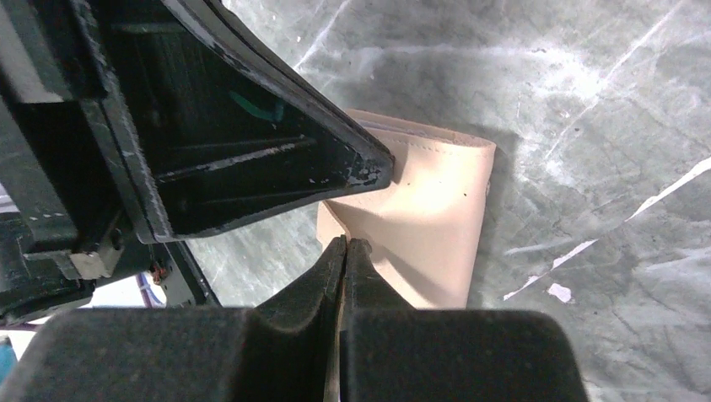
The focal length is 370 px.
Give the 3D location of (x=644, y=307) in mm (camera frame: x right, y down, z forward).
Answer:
(91, 33, 112)

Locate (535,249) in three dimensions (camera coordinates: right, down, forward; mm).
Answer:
(65, 17, 131)

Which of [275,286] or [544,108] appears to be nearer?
[544,108]

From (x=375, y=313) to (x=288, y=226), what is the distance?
0.20 m

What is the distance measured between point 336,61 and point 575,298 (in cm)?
14.1

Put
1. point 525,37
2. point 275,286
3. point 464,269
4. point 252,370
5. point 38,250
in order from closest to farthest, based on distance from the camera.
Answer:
point 252,370 < point 38,250 < point 525,37 < point 464,269 < point 275,286

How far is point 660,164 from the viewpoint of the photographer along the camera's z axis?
10.2 cm

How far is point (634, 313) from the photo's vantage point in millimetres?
114

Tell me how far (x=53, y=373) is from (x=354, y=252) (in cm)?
9.6

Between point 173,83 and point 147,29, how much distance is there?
16 mm

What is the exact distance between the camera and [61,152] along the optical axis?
0.09 m

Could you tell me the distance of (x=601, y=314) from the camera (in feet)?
0.40

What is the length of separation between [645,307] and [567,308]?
23 mm

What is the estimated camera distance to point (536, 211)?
128 mm

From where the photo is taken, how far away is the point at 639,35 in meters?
0.10

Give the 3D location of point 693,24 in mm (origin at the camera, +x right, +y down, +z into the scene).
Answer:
(86, -45, 91)

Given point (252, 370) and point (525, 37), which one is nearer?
point (252, 370)

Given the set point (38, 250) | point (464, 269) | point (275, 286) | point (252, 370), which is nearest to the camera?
point (252, 370)

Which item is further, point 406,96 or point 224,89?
point 406,96

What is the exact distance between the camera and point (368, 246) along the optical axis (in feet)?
0.52

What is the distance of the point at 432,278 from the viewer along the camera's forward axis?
0.475ft

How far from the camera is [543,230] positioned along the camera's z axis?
12.7 cm

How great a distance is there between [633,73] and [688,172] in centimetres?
3.1
